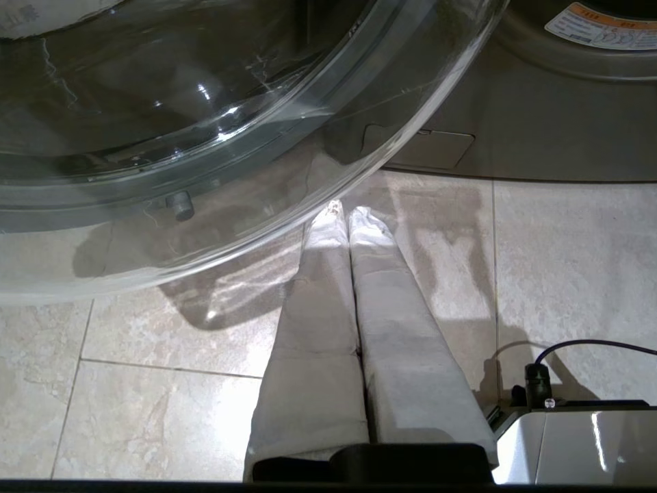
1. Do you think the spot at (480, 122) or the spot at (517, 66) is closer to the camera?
spot at (517, 66)
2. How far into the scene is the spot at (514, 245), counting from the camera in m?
0.811
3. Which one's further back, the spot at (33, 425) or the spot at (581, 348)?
spot at (581, 348)
